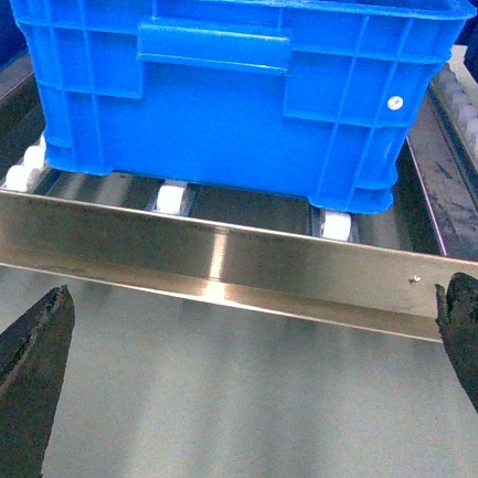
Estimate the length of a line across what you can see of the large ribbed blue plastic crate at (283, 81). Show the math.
Actual size: about 28.7 cm
Edges: (36, 81), (429, 81)
Size in the image = 429 - 36 = 393 px
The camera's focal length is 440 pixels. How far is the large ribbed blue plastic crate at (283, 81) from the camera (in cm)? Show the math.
Distance = focal length * actual size / size in the image = 440 * 28.7 / 393 = 32.1 cm
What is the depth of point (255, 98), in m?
0.32
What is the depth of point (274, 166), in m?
0.36
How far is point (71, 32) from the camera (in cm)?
32.2
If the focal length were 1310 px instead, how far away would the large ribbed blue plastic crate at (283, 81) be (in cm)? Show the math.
Distance = focal length * actual size / size in the image = 1310 * 28.7 / 393 = 95.7 cm
